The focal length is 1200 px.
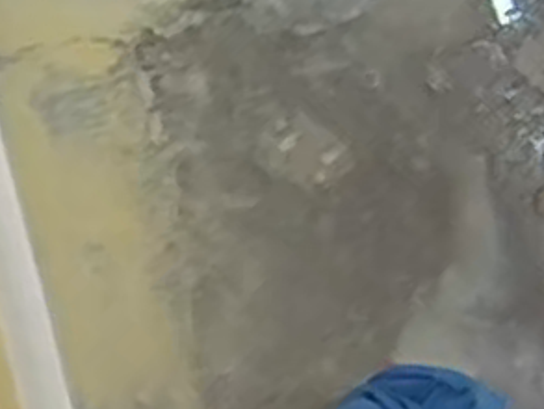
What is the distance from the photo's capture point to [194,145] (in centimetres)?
143.1

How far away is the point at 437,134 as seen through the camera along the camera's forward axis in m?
1.438

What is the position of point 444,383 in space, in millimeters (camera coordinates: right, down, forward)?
(162, 168, 1133)

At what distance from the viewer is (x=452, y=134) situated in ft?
4.722

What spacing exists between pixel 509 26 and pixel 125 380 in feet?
2.039

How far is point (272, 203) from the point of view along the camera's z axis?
4.641ft

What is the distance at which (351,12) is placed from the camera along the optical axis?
146.2 centimetres

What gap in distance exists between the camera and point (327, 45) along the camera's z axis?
4.784ft

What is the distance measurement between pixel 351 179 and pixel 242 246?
5.95 inches

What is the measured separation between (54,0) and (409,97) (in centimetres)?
45.1

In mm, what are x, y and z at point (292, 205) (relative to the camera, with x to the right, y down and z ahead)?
(24, 1, 1411)

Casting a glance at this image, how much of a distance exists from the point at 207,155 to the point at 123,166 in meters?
0.099

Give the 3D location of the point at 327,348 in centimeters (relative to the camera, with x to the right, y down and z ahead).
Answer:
(6.4, 16.5, 139.0)

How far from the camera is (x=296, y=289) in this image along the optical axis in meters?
1.401

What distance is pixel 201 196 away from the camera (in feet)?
4.646

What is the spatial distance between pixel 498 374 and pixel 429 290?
0.402 ft

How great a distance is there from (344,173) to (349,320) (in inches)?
6.75

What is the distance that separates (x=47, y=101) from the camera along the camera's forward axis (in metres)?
1.439
